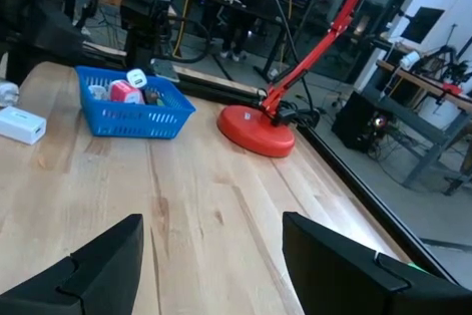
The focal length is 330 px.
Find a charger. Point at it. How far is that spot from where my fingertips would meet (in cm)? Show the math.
Where the fingertips would meet: pixel (219, 230), depth ≈ 10.9 cm
Charger: pixel (17, 123), depth ≈ 36.8 cm
Forward = object depth − fingertip depth = 36.8 − 10.9 = 25.9 cm
Right of the fingertips ≈ -20.3 cm
Down from the fingertips ≈ -7.6 cm
Straight-line distance = √(forward² + right² + down²) = √(25.9² + (-20.3)² + (-7.6)²) = 33.8 cm
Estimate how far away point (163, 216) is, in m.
0.353
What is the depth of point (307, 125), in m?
0.716
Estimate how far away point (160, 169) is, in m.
0.424
